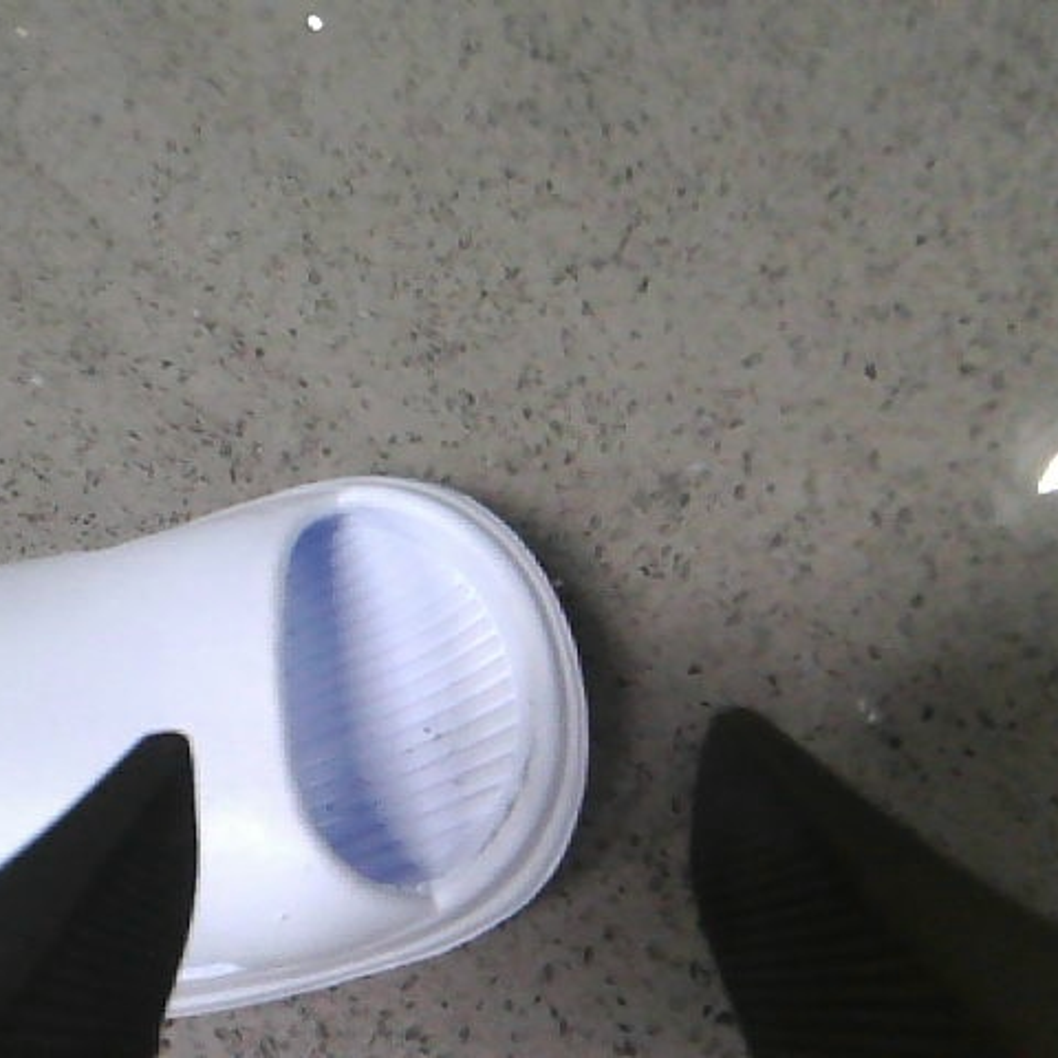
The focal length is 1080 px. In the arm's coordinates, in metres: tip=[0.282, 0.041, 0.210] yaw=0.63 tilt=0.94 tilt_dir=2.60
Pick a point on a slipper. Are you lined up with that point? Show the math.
Slipper: at (355, 644)
Going straight down, the gripper lands at: (698, 890)
Offset right in the picture ≈ -0.056 m
Offset up in the picture ≈ 0.050 m
Picture right, in the arm's axes = (cos(yaw), sin(yaw)) = (cos(0.63), sin(0.63)) = (0.808, 0.589)
Picture up, in the arm's axes = (-sin(yaw), cos(yaw)) = (-0.589, 0.808)
Move = offset right × picture right + offset up × picture up = -0.056 × (0.808, 0.589) + 0.050 × (-0.589, 0.808) = (-0.075, 0.007) m
New position = tip + move = (0.282, 0.041) + (-0.075, 0.007) = (0.207, 0.048) m
Distance to move = √((-0.075)² + 0.007²) = 0.075 m
Lined up (within 0.02 m)? 0.075 ≥ 0.02, so no
